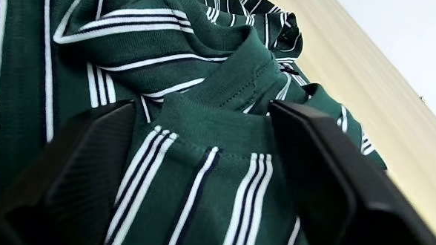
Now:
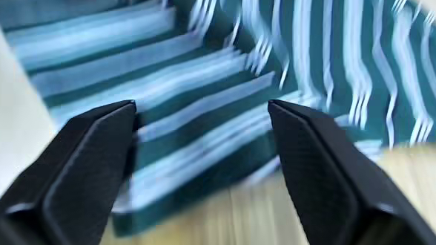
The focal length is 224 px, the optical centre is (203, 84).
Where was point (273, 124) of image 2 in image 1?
on the gripper
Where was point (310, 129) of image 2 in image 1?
on the gripper
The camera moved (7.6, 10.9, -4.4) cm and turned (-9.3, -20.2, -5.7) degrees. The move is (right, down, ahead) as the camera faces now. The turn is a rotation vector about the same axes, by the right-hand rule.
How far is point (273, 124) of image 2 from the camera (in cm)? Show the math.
Same point in image 1: it moves with the camera, so can't triangulate
Estimated depth ≈ 9.2 cm
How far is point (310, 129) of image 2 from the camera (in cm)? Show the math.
Same point in image 1: it moves with the camera, so can't triangulate
Estimated depth ≈ 6.8 cm
